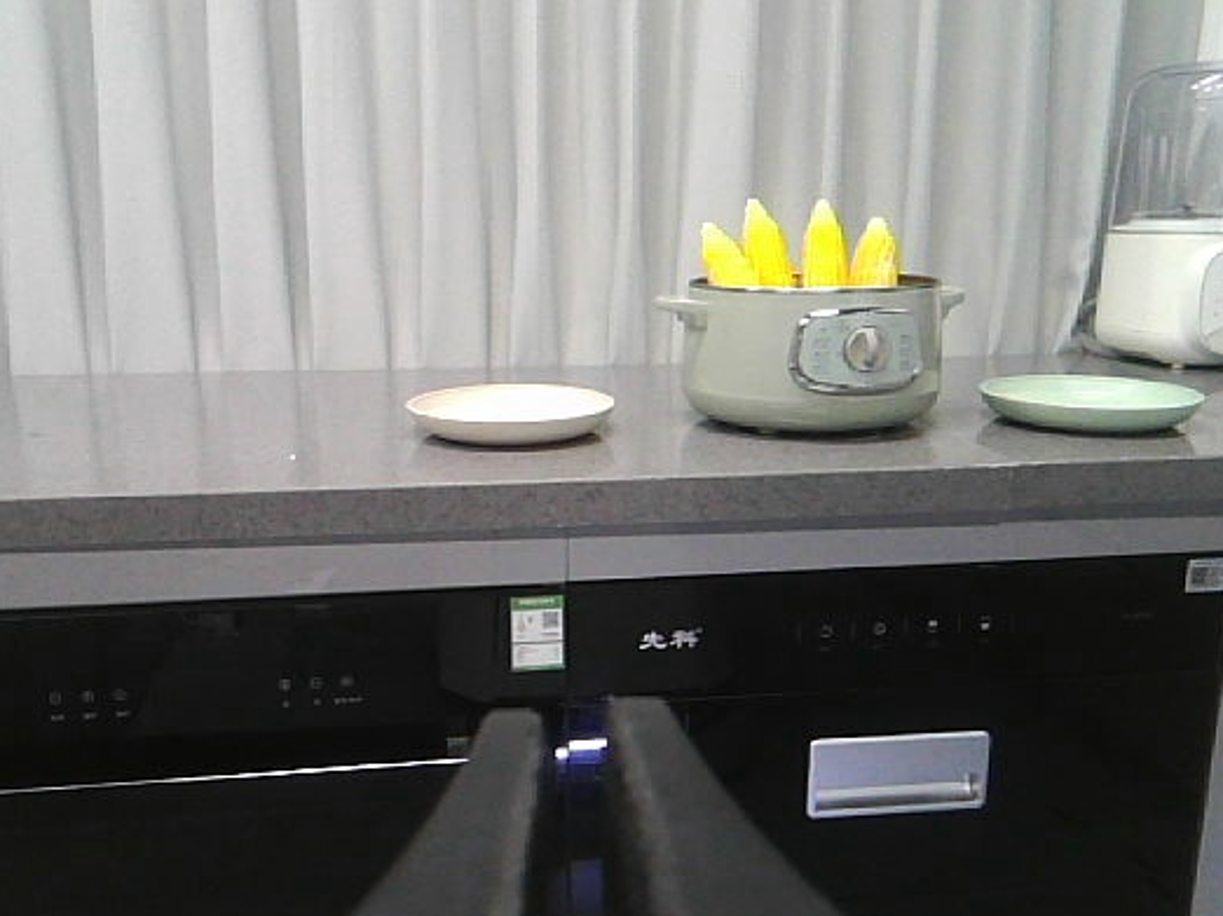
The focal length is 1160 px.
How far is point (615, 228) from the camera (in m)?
1.504
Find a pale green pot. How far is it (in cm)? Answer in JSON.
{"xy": [811, 364], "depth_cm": 101.6}
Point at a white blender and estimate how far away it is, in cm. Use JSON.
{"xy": [1205, 212], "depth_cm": 148.8}
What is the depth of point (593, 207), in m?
1.511
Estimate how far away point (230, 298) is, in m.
1.478
